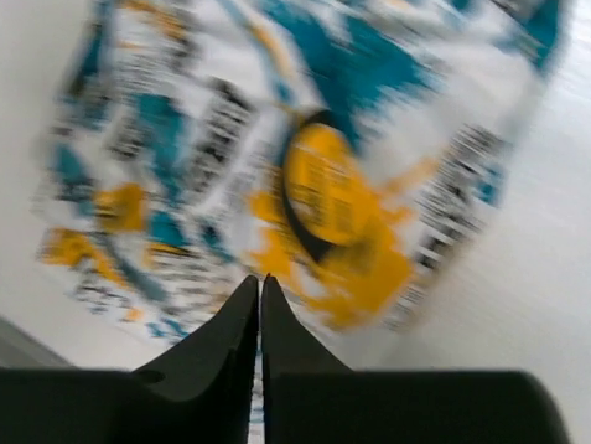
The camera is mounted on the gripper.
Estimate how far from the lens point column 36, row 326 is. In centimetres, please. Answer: 37.2 centimeters
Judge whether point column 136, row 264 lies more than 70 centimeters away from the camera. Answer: no
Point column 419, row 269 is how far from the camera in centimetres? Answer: 24.1 centimeters
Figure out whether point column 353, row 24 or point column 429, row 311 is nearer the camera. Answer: point column 353, row 24
